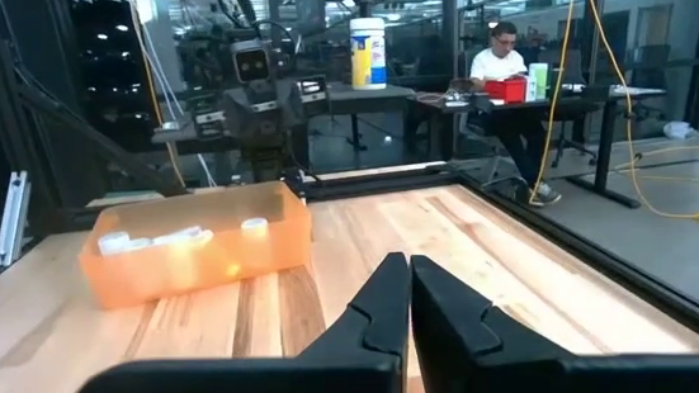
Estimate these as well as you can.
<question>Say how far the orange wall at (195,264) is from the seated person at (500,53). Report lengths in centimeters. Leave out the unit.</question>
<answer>345.0</answer>
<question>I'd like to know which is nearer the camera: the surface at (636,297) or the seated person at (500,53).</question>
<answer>surface at (636,297)</answer>
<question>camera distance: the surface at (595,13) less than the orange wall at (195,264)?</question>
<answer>no</answer>
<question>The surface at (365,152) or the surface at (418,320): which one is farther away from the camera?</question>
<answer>surface at (365,152)</answer>
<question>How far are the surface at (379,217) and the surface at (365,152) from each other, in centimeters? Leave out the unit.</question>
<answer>307.7</answer>
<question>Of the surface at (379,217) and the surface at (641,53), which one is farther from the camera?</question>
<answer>surface at (641,53)</answer>
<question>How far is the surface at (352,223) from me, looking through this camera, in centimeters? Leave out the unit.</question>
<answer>65.2</answer>
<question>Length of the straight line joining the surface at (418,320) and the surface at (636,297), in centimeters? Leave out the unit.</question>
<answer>43.2</answer>
